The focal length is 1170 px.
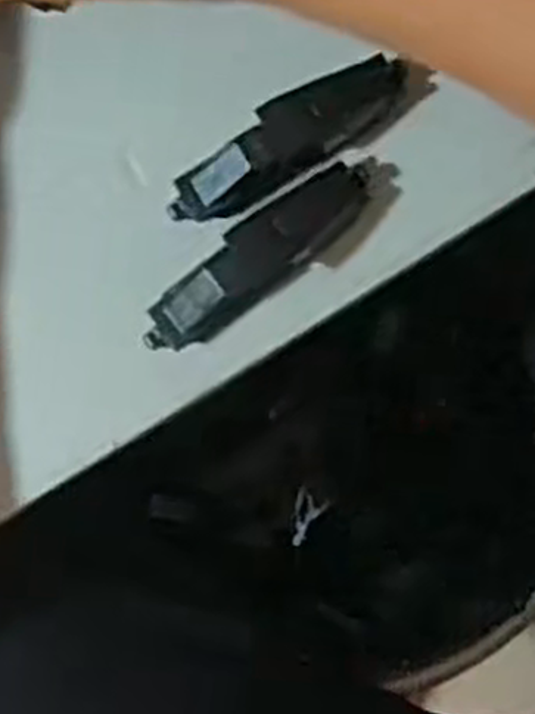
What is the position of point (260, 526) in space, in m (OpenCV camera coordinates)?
(-0.003, 0.079, 0.560)

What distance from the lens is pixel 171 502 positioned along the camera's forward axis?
1.825 feet

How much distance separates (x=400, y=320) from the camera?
22.17 inches

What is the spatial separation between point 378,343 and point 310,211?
8.66 inches

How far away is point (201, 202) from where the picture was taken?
35.8cm

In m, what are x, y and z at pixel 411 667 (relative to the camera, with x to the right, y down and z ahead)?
(0.066, 0.142, 0.553)

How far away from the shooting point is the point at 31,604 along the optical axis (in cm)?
53.3

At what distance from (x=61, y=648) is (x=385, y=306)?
8.48 inches

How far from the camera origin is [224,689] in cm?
55.1

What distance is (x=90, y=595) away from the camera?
54.2 cm

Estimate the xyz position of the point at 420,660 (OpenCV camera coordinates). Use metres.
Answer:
(0.070, 0.138, 0.553)

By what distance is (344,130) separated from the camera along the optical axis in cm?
35.3

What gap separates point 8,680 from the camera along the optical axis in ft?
1.715

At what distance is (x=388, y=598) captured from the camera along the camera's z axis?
561mm
